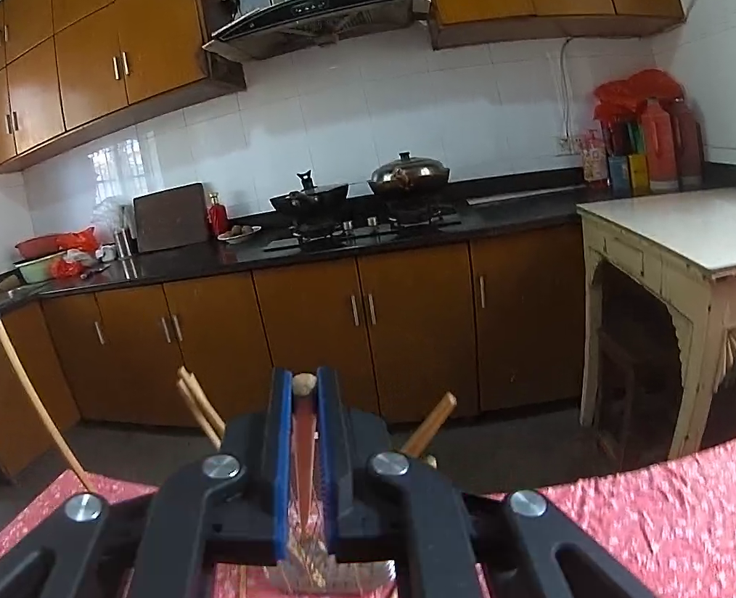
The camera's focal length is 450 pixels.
Please compute the straight-line distance between point (221, 280) and point (266, 443). Give it in cm. Digits only.
Answer: 151
Please compute the straight-line distance between point (329, 307) and point (453, 359). Give it in cm. Digits only.
Answer: 47
Please compute the straight-line distance between point (369, 110) and point (433, 357). Give it in cm. Digits only.
Answer: 107
How far back from the lens is point (369, 110) in cm? Digits only.
Answer: 181
